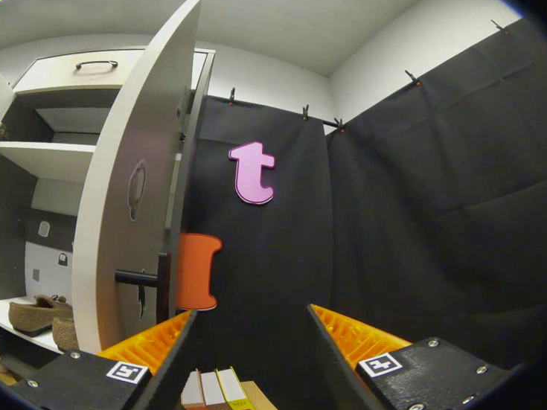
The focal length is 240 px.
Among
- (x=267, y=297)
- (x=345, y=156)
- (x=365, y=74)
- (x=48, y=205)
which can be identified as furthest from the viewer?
(x=365, y=74)

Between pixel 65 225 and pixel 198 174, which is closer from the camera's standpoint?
pixel 65 225

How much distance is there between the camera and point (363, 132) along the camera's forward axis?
2.873 feet

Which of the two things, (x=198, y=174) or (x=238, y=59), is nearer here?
(x=198, y=174)

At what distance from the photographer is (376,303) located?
661mm

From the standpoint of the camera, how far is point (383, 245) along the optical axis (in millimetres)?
706

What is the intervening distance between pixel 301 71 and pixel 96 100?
5.707 ft

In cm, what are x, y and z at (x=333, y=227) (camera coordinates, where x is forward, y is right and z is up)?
(89.4, 23.1, -9.8)

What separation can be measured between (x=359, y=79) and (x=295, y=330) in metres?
1.708

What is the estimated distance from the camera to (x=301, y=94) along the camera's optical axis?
1.549 meters

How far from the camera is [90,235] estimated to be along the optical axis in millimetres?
85

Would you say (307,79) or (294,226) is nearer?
(294,226)

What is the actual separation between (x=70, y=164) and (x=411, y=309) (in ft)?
3.168

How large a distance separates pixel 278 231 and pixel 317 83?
4.967 feet

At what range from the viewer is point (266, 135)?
873 mm

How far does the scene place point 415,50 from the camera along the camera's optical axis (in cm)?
94.6

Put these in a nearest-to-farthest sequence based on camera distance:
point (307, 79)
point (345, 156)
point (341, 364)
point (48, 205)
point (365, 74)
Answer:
point (341, 364) → point (48, 205) → point (345, 156) → point (365, 74) → point (307, 79)

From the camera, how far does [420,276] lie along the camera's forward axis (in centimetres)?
57.1

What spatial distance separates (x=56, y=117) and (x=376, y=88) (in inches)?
62.68

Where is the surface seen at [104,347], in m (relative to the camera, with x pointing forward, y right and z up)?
(0.076, -0.081, -0.085)

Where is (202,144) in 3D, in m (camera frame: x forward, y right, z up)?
(0.769, -0.243, 0.236)

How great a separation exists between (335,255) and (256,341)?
0.449 m

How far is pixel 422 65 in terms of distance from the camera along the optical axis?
92.6cm
